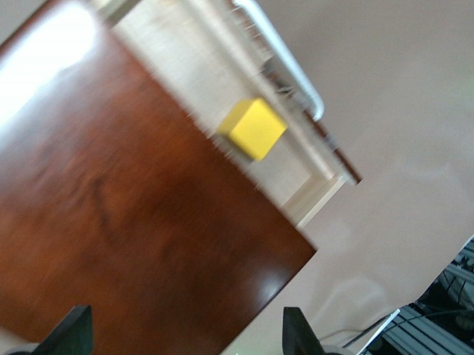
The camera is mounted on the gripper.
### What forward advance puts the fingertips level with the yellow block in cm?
Moving straight along its axis, the tool tip reaches the level of the yellow block after 21.4 cm.

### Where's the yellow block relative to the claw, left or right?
Aligning the TCP with the yellow block requires a shift to the right.

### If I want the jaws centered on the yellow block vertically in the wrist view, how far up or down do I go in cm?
To bring the jaws onto the yellow block vertically in the wrist view, the gripper should travel 11.9 cm up.

